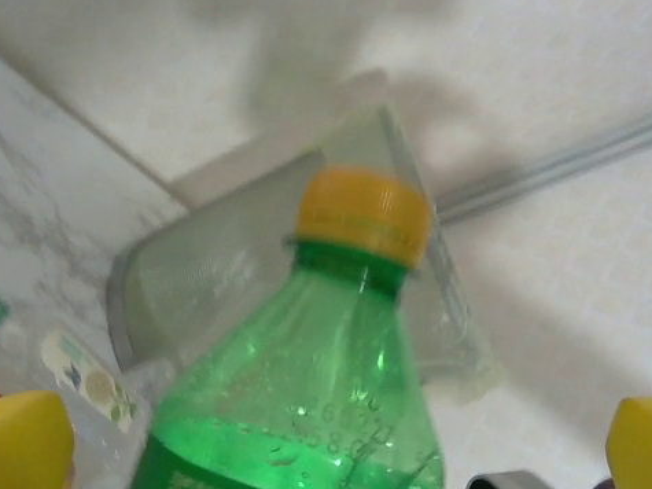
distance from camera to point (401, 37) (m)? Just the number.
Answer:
0.539
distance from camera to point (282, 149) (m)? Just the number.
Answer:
0.652
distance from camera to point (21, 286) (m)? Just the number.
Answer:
0.388
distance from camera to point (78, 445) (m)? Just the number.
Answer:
0.317
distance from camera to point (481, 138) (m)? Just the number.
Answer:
0.712
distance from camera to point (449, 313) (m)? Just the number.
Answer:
0.370
